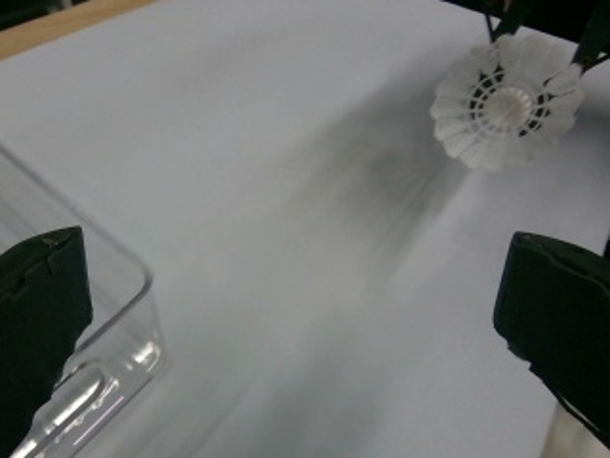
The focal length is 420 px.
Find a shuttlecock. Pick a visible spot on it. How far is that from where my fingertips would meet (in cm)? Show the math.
Where the fingertips would meet: pixel (288, 256), depth ≈ 11.4 cm
Shuttlecock: pixel (509, 96), depth ≈ 21.4 cm
Ahead = object depth − fingertip depth = 21.4 − 11.4 = 10.0 cm
Right of the fingertips ≈ 12.4 cm
Down from the fingertips ≈ -7.7 cm
Total distance = √(ahead² + right² + down²) = √(10.0² + 12.4² + (-7.7)²) = 17.7 cm
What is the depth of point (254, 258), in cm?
26.1
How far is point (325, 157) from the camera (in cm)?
32.6
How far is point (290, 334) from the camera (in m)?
0.23
